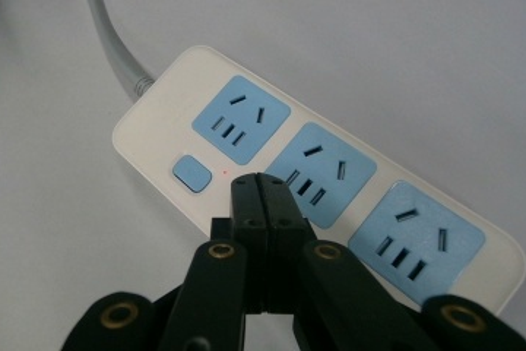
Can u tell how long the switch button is 1.8 cm
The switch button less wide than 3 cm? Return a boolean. true
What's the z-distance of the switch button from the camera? 14.0 cm
